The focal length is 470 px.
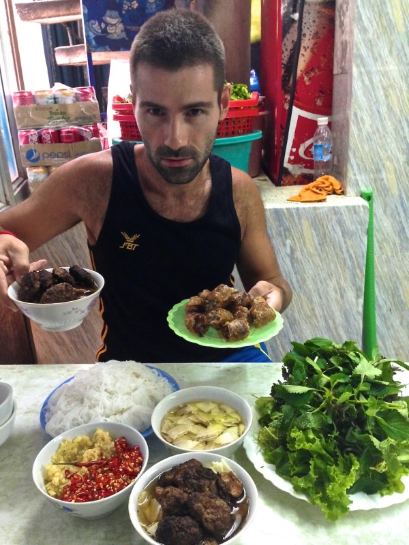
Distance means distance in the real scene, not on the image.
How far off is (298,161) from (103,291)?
164 centimetres

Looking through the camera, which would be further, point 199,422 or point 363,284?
point 363,284

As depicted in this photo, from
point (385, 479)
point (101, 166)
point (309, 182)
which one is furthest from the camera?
point (309, 182)

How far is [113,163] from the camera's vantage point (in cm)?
202

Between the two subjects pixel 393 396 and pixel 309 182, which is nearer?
pixel 393 396

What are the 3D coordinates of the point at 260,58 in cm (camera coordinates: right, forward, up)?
(42, 354, 162)

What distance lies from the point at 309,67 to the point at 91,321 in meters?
2.06

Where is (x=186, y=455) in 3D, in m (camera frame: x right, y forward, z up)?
(-0.04, 1.06, -0.41)

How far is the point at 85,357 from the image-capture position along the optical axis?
3.03 metres

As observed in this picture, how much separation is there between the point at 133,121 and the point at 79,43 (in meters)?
2.17

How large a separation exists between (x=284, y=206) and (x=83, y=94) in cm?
138

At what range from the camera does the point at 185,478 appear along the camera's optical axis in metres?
0.98

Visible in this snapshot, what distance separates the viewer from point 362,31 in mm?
2555

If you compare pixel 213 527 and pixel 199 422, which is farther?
pixel 199 422

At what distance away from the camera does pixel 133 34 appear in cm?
309

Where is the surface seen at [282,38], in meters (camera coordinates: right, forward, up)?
(0.47, 2.81, 1.40)

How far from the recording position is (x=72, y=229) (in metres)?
2.69

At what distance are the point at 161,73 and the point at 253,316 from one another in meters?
0.90

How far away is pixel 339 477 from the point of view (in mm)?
1027

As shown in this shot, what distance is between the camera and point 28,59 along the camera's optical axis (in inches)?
146

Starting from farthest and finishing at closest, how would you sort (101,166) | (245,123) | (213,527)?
1. (245,123)
2. (101,166)
3. (213,527)

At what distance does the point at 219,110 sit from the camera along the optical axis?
6.17ft

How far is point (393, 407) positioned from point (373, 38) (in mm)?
2211
